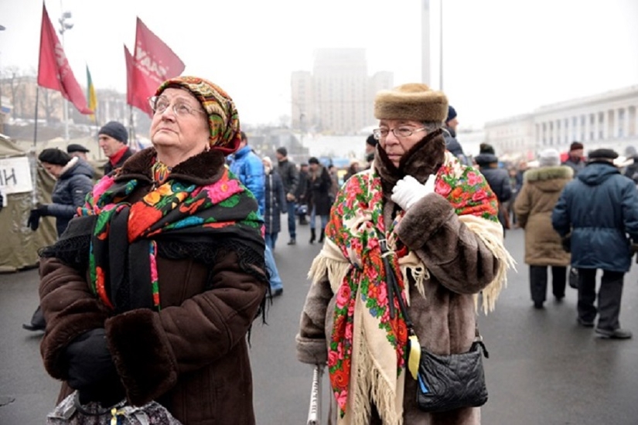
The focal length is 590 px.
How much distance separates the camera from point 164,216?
6.03 feet

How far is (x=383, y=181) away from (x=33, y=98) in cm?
2816

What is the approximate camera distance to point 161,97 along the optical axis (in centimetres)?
204

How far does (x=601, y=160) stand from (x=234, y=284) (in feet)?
15.3

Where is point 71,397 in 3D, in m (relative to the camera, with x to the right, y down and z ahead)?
(-0.77, 0.58, 1.84)

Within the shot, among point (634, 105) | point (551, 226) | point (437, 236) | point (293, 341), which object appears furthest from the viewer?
point (634, 105)

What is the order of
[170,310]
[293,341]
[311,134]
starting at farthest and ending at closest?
[311,134], [293,341], [170,310]

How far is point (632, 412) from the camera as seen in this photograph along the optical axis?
3.87 meters

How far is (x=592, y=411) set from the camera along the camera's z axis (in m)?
3.91

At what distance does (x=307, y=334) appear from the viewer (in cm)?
248

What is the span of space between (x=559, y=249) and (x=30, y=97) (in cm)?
2507

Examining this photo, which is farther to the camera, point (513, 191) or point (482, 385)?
point (513, 191)

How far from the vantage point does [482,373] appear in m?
2.30

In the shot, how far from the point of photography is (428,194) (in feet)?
7.09

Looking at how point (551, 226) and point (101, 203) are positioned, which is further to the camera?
point (551, 226)

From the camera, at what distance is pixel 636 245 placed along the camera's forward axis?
227 inches

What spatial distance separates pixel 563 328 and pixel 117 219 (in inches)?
200

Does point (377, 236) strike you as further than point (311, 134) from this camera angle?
No

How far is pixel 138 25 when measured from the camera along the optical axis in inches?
285

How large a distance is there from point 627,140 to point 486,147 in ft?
223

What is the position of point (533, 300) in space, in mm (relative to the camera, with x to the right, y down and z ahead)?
(2438, 1008, 6730)

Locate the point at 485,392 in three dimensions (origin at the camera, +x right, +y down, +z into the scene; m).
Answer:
(0.64, 0.70, 2.28)

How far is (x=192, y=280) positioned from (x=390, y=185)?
36.9 inches
